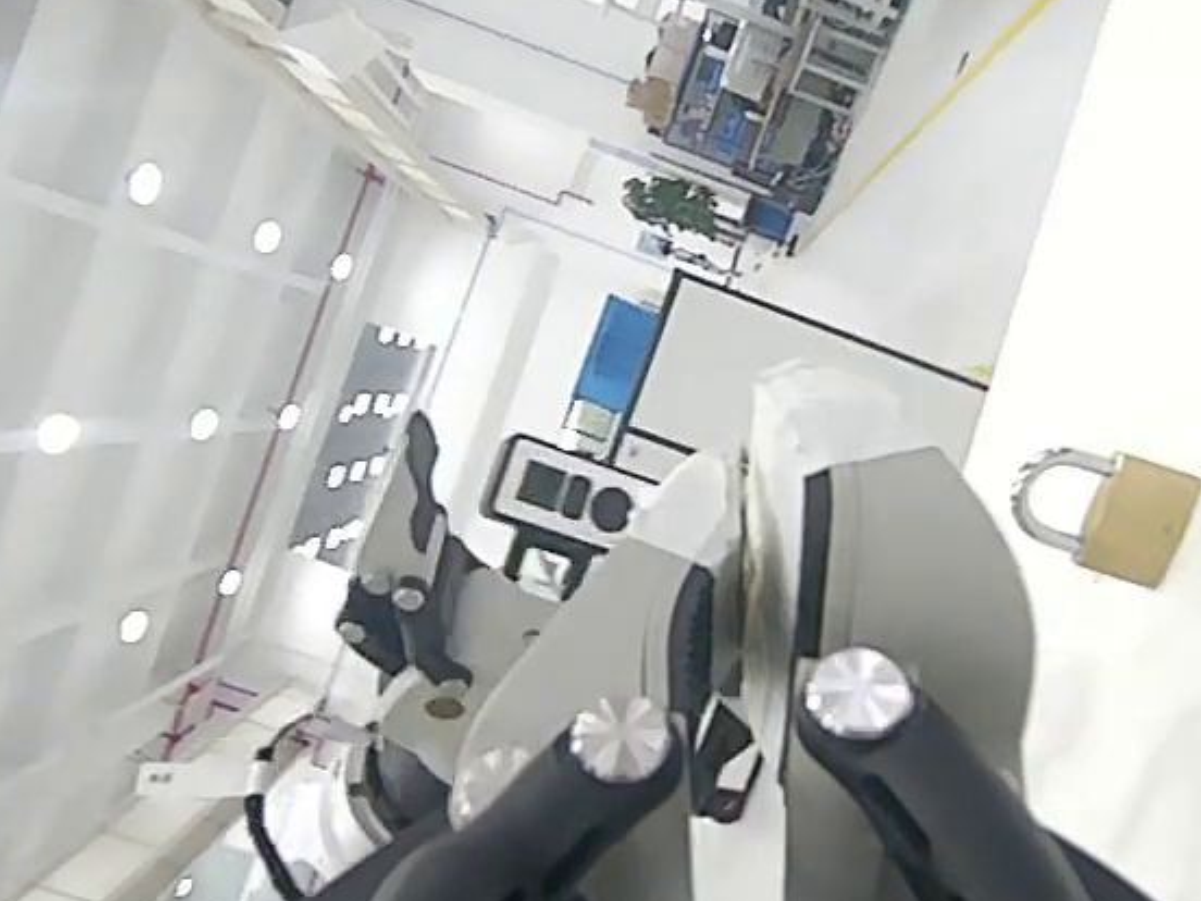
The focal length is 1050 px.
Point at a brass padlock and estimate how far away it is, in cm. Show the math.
Location: (1138, 508)
Endpoints: (1083, 564), (1118, 456)
Span in the image = √((1118 - 1083)² + (564 - 456)²) = 114 px
Real span ≈ 4.1 cm
Distance from the camera = focal length · real span / span in the image = 1050 · 4.1 / 114 = 37.8 cm
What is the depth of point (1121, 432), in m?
0.436
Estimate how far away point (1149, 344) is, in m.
0.436
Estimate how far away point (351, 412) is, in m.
6.611
